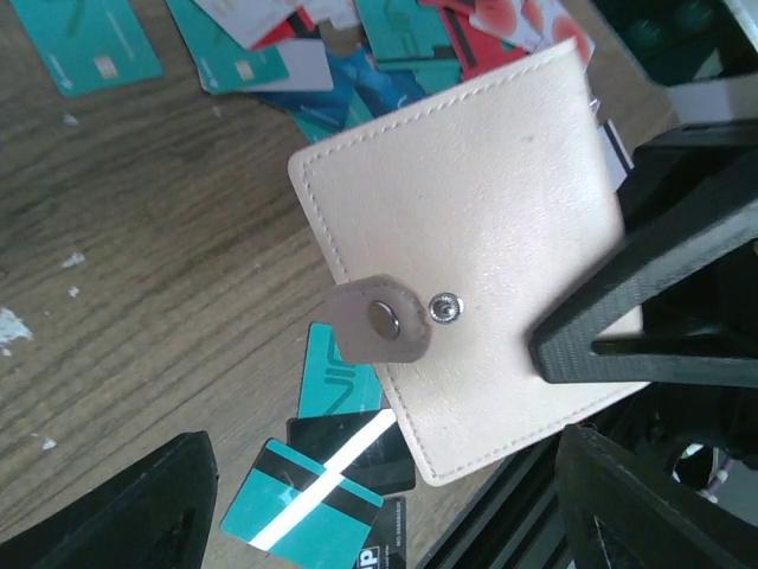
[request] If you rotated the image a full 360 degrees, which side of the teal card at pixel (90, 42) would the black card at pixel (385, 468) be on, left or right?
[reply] Right
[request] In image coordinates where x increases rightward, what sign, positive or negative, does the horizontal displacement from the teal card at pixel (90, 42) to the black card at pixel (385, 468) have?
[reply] Positive
